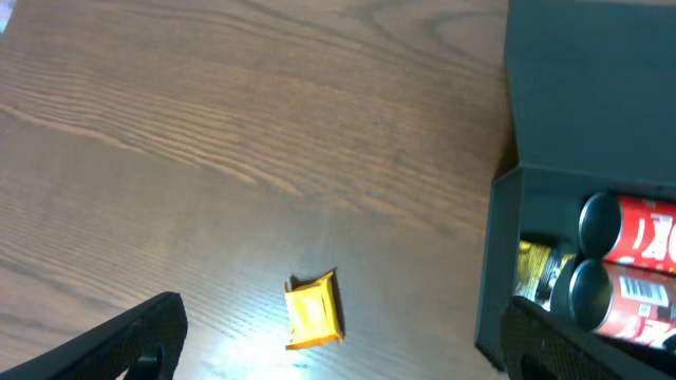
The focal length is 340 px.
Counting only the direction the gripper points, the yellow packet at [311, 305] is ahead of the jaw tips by 20 centimetres.
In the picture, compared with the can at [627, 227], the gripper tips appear lower.
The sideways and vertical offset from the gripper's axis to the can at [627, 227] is 26 centimetres right and 9 centimetres down.
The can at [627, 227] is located 33 centimetres from the end effector's fingertips.
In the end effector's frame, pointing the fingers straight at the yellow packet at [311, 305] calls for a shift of 3 centimetres left and 20 centimetres down.
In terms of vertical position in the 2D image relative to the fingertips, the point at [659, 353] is further down.
